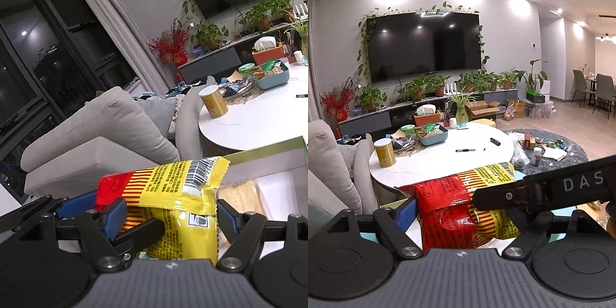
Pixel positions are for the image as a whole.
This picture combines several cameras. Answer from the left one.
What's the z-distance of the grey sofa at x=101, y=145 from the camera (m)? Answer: 0.482 m
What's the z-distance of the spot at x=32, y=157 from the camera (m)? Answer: 0.689 m
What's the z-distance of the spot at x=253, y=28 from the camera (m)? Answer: 1.681 m
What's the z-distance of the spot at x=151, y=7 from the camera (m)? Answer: 1.937 m
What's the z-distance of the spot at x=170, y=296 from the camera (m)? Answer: 0.042 m
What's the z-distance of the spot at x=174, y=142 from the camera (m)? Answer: 0.796 m
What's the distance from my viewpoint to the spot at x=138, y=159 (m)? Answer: 0.573 m
